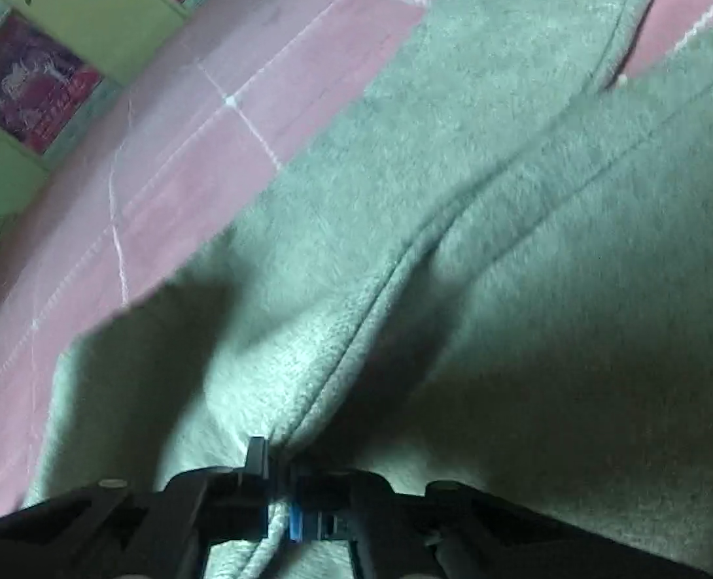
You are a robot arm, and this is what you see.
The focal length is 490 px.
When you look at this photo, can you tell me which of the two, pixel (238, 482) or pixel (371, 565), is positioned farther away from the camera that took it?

Pixel (238, 482) is deeper.

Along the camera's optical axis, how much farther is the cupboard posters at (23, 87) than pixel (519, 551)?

About 121.6 cm.

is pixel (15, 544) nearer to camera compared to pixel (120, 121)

yes

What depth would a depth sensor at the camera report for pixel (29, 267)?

Estimated at 63.4 cm.

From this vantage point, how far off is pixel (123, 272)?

Looks like 35.5 cm.

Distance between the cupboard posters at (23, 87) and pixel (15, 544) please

The distance is about 178.1 cm.

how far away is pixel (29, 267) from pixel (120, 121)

Estimated: 30.5 cm.

